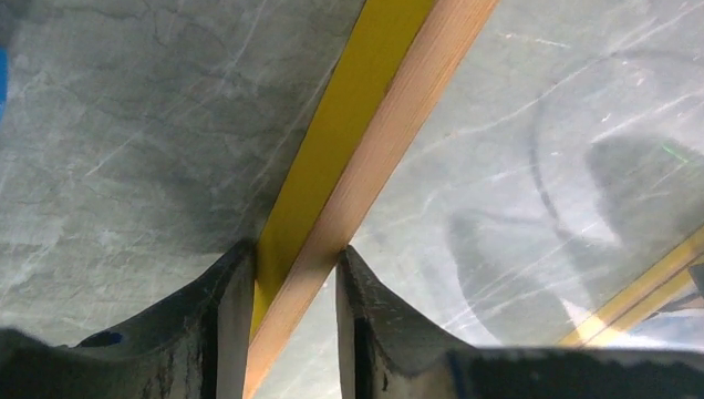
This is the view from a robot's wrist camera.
Along the camera's viewing axis, the surface at (177, 182) is 118 mm out.
Ranking the surface at (686, 251) and the surface at (399, 181) by depth, the farther comes out as the surface at (686, 251).
Along the optical axis, the surface at (556, 303) is offset behind the surface at (121, 72) by 235 mm.
The segment joining the surface at (399, 181) and the surface at (556, 303) has a length of 220 mm.
From the viewpoint of this photo, the surface at (269, 113) is 115 mm away.
As far as I can tell, the surface at (38, 185) is 101 mm from the camera.
